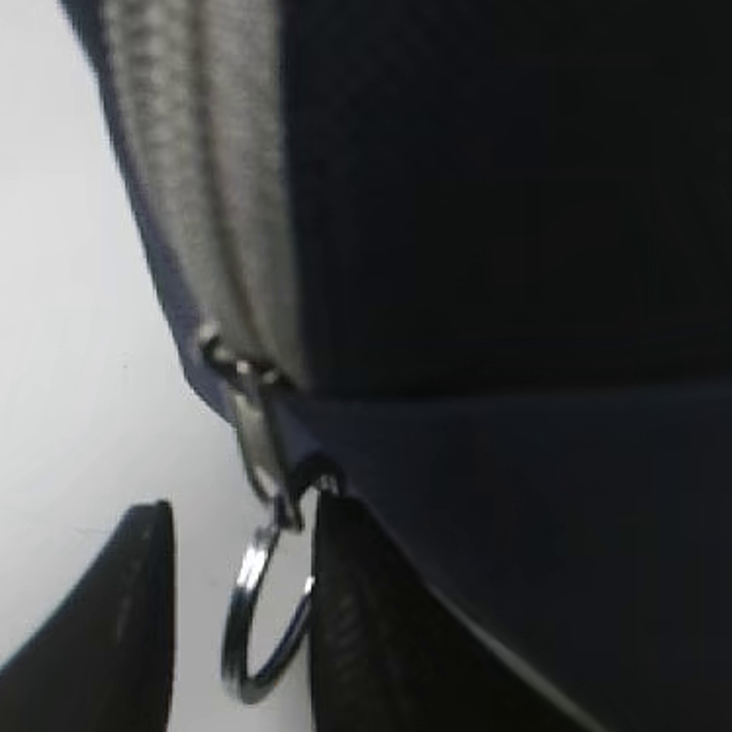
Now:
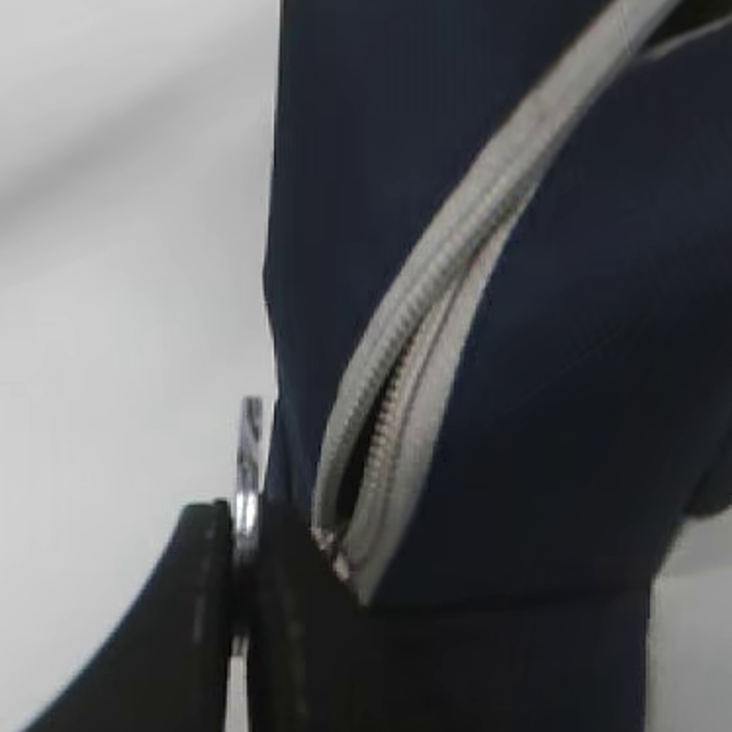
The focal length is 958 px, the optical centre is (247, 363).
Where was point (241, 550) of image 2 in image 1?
on the gripper
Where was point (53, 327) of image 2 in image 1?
out of view
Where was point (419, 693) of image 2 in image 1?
on the gripper
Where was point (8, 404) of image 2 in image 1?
out of view
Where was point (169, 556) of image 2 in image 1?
on the gripper
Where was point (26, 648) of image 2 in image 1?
out of view
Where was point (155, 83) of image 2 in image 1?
out of view
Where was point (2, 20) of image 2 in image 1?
out of view
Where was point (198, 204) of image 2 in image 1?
out of view
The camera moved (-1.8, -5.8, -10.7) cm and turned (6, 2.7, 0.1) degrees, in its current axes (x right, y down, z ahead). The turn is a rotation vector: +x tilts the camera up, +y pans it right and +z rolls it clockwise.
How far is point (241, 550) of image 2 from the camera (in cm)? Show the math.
In image 1: it moves with the camera, so can't triangulate
Estimated depth ≈ 10.2 cm
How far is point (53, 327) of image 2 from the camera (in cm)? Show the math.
In image 1: out of view, so can't triangulate
Estimated depth ≈ 44.0 cm
